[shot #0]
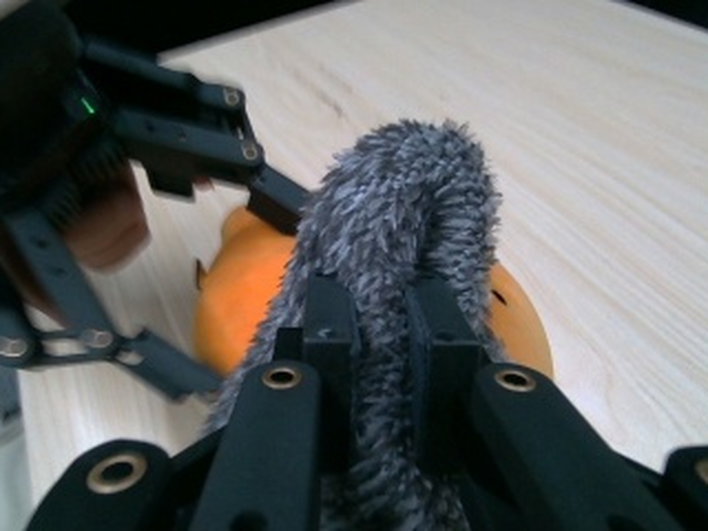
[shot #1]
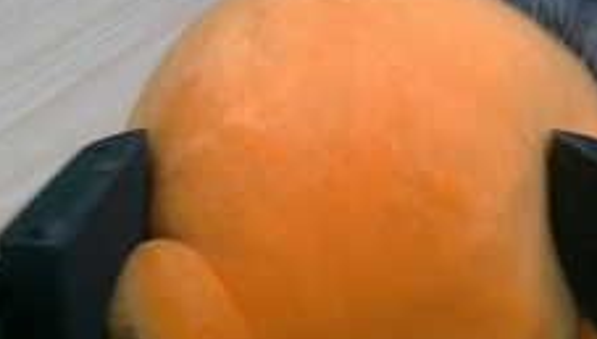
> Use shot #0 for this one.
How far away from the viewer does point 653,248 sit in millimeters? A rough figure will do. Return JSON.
{"result_mm": 279}
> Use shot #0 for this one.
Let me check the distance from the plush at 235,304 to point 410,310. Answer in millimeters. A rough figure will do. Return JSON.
{"result_mm": 77}
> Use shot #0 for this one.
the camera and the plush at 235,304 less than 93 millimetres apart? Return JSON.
{"result": false}
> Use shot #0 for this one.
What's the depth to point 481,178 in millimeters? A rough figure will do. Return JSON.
{"result_mm": 115}
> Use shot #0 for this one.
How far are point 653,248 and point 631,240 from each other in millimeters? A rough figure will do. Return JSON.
{"result_mm": 12}
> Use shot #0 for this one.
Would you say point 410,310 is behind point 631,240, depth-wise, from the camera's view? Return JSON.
{"result": false}
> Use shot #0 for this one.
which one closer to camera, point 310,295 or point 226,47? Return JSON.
{"result": "point 310,295"}
